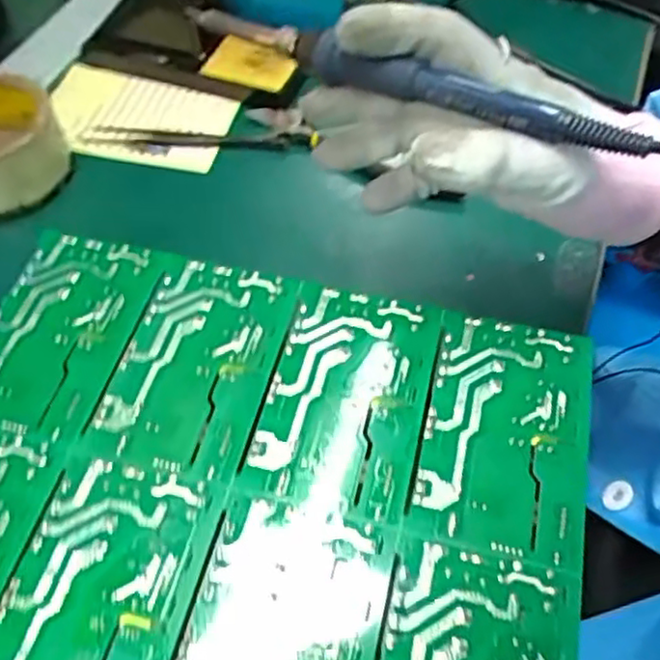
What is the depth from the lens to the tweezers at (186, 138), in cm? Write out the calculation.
Edges: (81, 137), (317, 137)
True size parallel to the image plane ≈ 15.6 cm
Apparent size = 317 − 81 = 236 px
Focal length ≈ 680 px
Distance from the camera = focal length × true size ÷ apparent size = 680 × 15.6 ÷ 236 = 44.9 cm
